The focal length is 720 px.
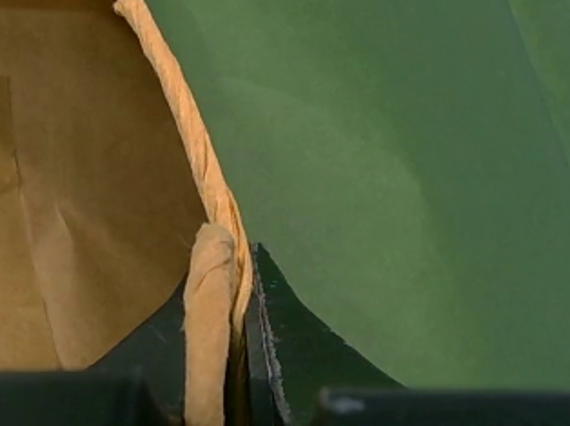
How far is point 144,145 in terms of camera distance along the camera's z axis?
0.292 m

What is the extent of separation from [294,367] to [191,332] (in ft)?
0.053

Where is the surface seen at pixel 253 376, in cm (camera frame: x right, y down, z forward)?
(-0.4, 1.8, 8.1)

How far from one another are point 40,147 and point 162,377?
0.219 m

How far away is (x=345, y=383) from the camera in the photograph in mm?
80

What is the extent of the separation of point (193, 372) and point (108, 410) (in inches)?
1.92

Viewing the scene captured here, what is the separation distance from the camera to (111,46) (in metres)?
0.283

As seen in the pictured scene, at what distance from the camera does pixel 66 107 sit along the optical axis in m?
0.279

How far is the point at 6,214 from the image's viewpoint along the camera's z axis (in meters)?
0.266

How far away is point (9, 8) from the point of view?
264mm

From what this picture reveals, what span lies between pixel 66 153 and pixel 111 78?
0.035 m

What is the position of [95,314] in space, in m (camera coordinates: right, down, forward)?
(-0.072, 0.038, 0.270)

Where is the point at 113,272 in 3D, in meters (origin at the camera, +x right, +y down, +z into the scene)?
(-0.067, 0.023, 0.280)

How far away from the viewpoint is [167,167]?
0.295 meters

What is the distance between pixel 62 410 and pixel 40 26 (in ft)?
0.876

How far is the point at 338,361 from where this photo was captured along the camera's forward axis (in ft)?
0.285

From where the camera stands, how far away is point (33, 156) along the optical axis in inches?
10.80
